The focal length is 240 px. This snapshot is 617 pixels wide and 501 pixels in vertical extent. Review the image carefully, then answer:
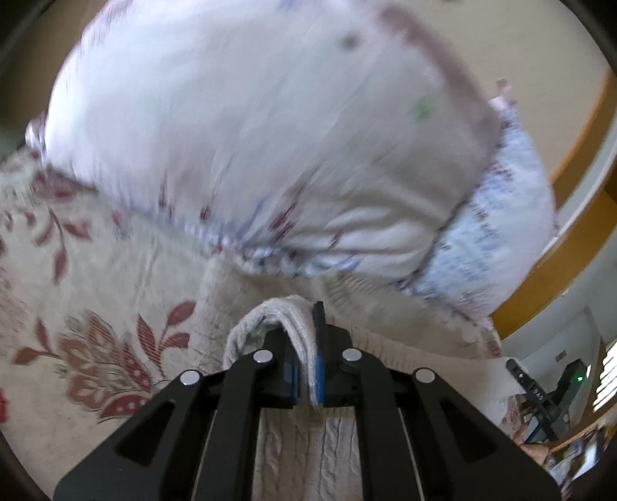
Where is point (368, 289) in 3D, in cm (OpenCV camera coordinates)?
(7.6, 4.7, 28.5)

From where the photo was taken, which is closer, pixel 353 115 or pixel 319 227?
pixel 353 115

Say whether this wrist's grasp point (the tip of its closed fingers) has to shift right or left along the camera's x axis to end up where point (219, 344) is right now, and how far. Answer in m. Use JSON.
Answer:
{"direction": "left", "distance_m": 0.063}

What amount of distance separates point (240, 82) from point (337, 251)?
0.176 m

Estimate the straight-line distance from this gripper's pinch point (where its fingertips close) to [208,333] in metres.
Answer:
0.077

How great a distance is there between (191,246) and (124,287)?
0.255ft

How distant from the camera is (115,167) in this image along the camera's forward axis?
133 mm

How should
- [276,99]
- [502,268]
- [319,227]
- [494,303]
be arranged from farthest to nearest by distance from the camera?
[494,303]
[502,268]
[319,227]
[276,99]

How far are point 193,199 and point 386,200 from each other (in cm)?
16.7

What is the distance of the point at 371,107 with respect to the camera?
14.2cm

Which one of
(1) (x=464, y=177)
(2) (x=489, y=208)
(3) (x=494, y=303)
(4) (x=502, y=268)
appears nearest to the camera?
(1) (x=464, y=177)

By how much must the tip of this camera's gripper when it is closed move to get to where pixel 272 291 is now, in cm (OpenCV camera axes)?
(-3.1, 0.2, 8.5)

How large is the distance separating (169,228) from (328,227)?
0.501 ft

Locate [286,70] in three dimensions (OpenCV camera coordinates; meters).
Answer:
(-0.013, -0.115, 0.118)

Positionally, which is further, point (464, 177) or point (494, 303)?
point (494, 303)

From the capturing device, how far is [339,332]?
0.095 metres

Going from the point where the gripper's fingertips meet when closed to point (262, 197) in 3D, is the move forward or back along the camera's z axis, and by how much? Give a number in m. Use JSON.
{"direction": "forward", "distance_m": 0.045}

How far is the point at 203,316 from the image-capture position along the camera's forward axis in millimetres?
157

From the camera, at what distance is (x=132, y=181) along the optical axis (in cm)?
14.5

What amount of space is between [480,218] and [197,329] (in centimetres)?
40.8

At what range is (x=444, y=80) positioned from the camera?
0.147 metres

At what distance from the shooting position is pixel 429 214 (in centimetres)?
25.4

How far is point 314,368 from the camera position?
0.262 ft

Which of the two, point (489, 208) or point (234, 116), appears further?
point (489, 208)

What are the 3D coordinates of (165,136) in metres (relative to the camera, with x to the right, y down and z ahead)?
(-0.097, -0.080, 0.128)

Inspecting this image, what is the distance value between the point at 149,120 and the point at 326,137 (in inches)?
4.99

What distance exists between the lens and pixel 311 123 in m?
0.142
